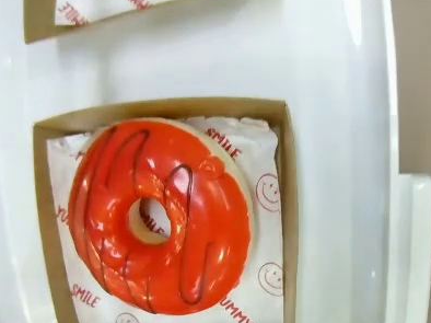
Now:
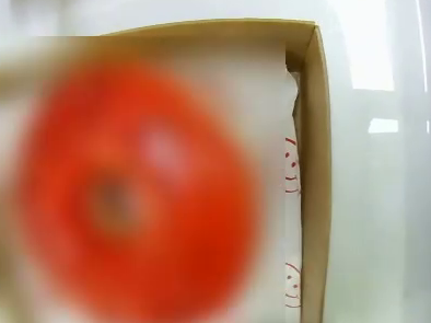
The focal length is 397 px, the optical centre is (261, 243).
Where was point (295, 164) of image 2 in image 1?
[277, 192]
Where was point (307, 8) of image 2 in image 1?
[286, 81]
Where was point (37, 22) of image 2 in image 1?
[81, 68]
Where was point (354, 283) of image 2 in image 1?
[313, 280]
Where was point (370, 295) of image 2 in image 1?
[324, 290]
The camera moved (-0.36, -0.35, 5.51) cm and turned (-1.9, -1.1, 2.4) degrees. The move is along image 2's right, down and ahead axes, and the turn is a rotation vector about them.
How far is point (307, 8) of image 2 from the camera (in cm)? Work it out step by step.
Match in image 1: (286, 81)
Lens distortion: too large to triangulate
Estimated depth ≈ 11.2 cm
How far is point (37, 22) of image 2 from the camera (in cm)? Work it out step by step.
Match in image 1: (81, 68)
Lens distortion: too large to triangulate
Estimated depth ≈ 13.3 cm
